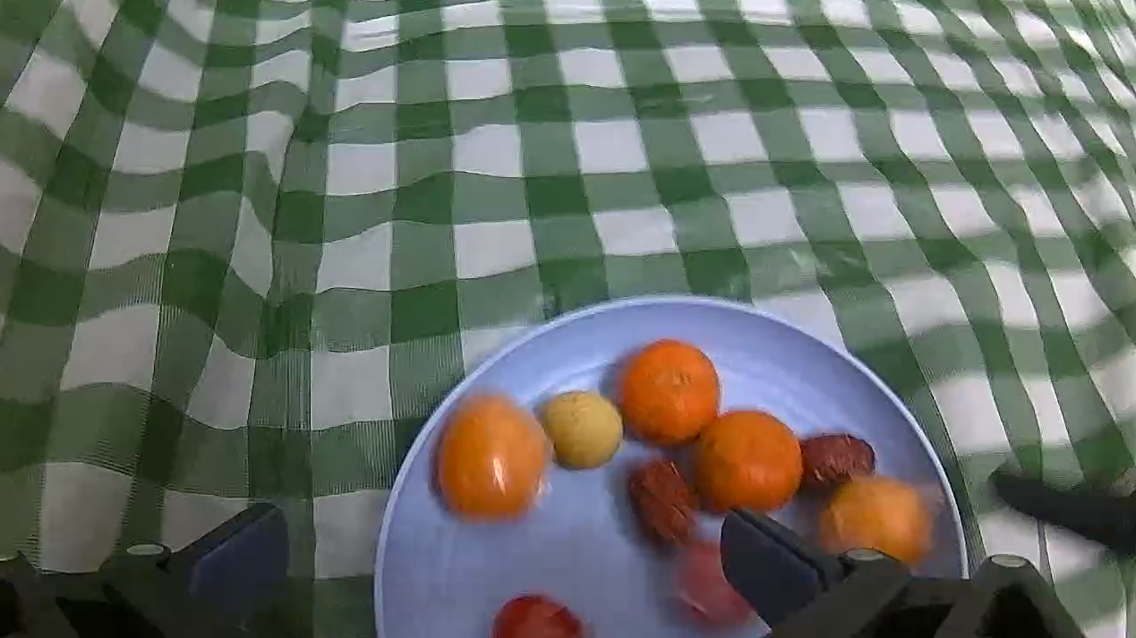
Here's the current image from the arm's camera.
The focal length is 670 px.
Point to the green-checked cloth, then give the depth in inches.

(619, 111), 12.6 in

